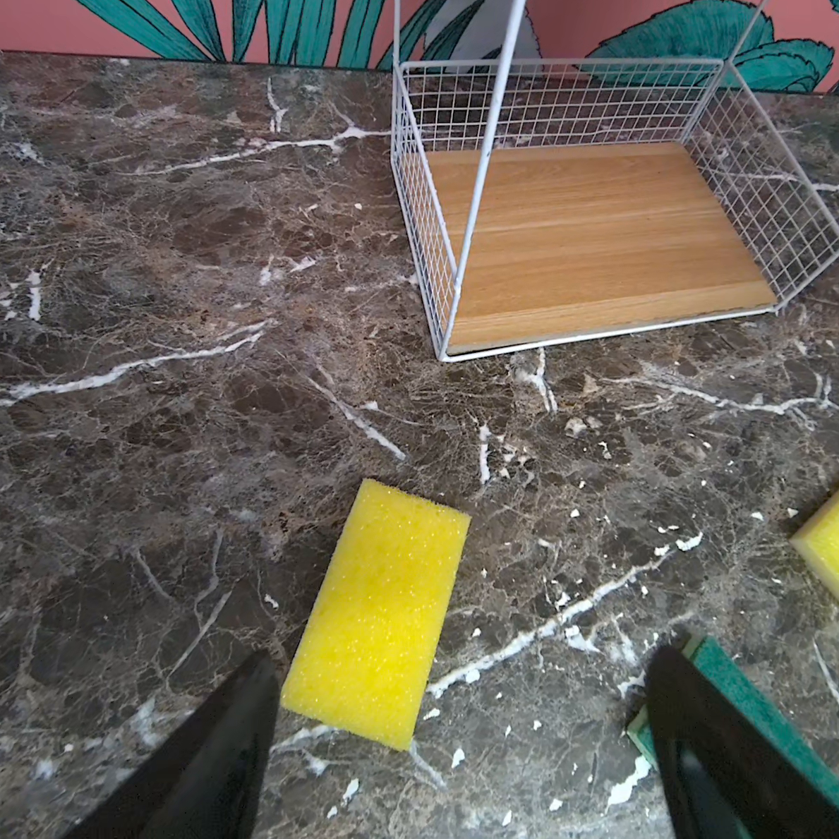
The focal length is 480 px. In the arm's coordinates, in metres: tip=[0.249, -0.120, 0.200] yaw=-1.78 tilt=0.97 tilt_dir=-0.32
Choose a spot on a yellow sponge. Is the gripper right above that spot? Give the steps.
Yellow sponge: at (357, 678)
Where the gripper would land: (402, 675)
Offset right in the picture ≈ -0.023 m
Offset up in the picture ≈ -0.002 m
Picture right, in the arm's axes = (cos(yaw), sin(yaw)) = (cos(-1.78), sin(-1.78)) = (-0.208, -0.978)
Picture up, in the arm's axes = (-sin(yaw), cos(yaw)) = (0.978, -0.208)
Move = offset right × picture right + offset up × picture up = -0.023 × (-0.208, -0.978) + (-0.002) × (0.978, -0.208) = (0.003, 0.023) m
New position = tip + move = (0.249, -0.120) + (0.003, 0.023) = (0.252, -0.097) m
Distance to move = √(0.003² + 0.023²) = 0.023 m
Lined up (within 0.02 m)? 0.023 ≥ 0.02, so no
